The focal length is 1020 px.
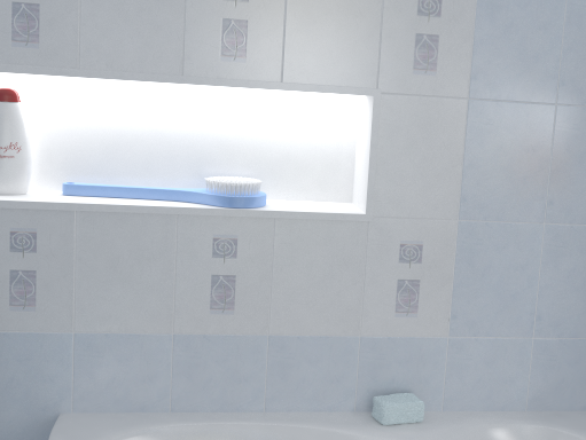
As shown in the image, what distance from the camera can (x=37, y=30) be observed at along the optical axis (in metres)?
2.56

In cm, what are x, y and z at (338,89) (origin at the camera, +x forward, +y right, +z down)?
(267, 12, -34)

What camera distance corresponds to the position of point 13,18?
2.55m

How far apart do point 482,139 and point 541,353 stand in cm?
65

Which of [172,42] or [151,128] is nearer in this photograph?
[172,42]

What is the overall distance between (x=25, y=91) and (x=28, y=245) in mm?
427

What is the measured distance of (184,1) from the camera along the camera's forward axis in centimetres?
259

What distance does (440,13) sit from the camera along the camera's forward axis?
2.67m

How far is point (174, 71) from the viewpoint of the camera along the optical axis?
8.59 feet

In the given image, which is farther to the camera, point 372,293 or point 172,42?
point 372,293

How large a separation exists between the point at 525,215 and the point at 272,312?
0.75 meters

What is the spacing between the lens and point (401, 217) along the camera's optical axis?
2.75 metres

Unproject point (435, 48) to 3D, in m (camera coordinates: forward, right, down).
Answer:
(2.69, 0.38, -0.46)

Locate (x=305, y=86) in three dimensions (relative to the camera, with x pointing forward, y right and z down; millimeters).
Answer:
(2657, 34, -347)

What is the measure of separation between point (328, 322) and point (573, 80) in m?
0.95

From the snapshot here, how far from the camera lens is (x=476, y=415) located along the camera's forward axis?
2.84m

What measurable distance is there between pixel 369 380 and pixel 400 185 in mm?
555

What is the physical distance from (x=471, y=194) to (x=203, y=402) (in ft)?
3.03

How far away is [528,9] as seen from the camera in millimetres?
2700

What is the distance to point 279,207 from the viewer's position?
9.03ft
